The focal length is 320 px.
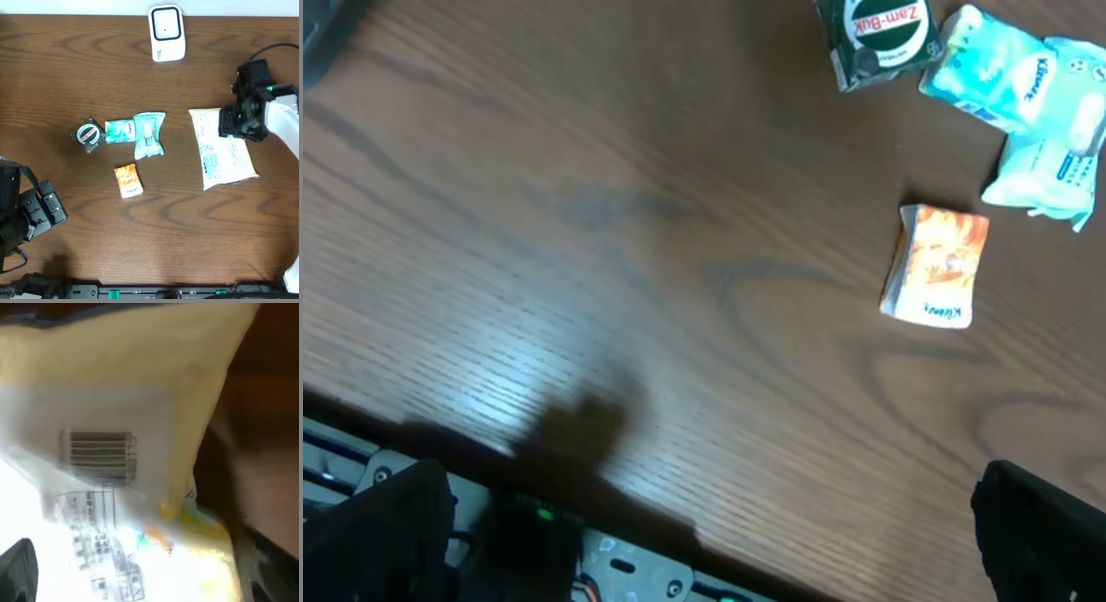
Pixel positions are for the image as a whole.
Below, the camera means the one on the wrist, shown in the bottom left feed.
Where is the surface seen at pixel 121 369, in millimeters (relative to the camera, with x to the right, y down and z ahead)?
(-9, -24, 93)

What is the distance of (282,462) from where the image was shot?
0.124 meters

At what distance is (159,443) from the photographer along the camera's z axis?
0.096 m

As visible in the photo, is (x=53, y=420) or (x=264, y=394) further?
(x=264, y=394)

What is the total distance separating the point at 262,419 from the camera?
0.119m

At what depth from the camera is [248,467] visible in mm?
125

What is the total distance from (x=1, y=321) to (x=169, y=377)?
68 mm

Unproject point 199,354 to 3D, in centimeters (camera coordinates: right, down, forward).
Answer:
(1.5, -2.9, 9.4)

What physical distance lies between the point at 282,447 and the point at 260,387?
0.080 feet

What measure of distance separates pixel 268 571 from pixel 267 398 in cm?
6.3

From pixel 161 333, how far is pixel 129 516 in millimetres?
56

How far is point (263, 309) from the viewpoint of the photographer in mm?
108

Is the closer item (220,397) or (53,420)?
(53,420)

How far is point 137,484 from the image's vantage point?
0.098 metres

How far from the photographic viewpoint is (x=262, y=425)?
0.120 meters

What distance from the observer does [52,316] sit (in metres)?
0.111
